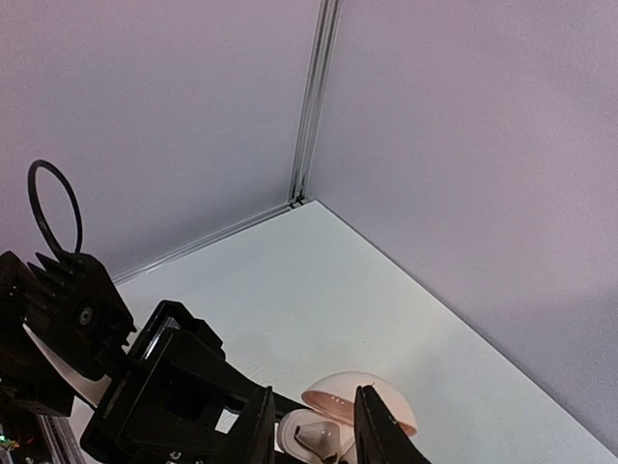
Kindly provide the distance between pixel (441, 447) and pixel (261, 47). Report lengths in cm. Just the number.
76.4
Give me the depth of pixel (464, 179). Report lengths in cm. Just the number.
52.6
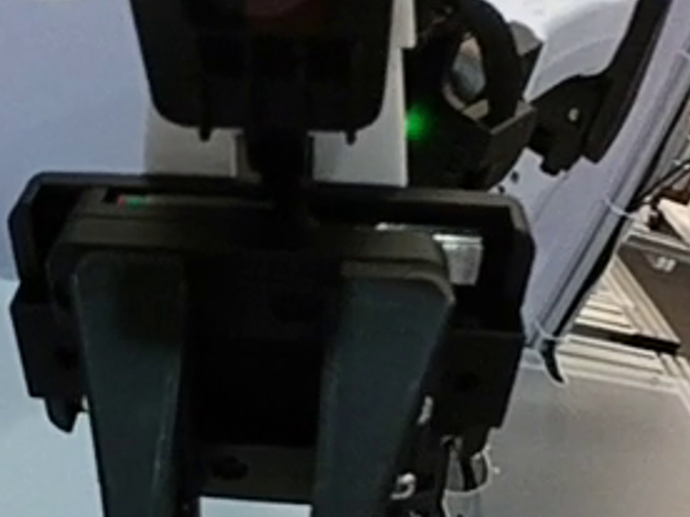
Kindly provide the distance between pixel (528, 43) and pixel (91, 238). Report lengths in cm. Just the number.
21.7
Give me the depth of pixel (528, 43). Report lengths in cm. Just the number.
31.1
